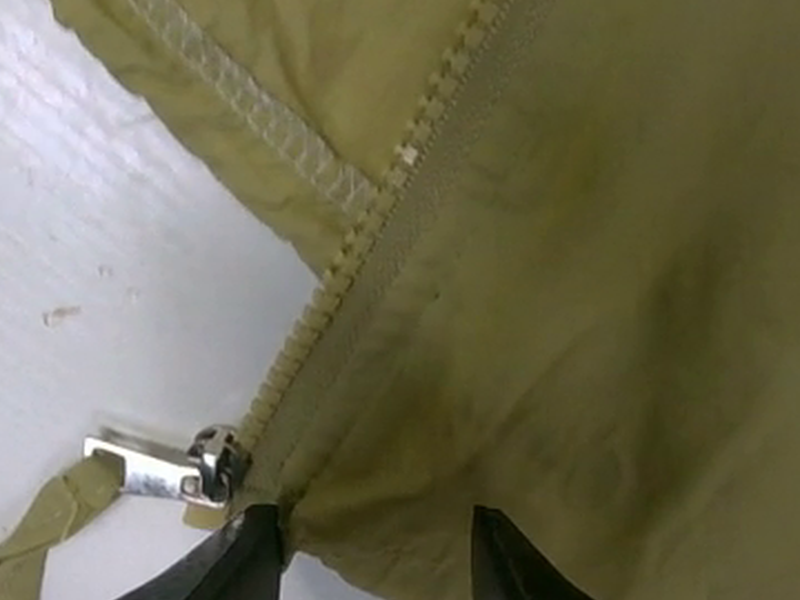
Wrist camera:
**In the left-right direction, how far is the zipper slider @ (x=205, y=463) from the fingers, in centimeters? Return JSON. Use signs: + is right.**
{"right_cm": -2.9}

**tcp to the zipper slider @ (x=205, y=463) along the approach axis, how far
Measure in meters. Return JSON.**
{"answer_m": 0.008}

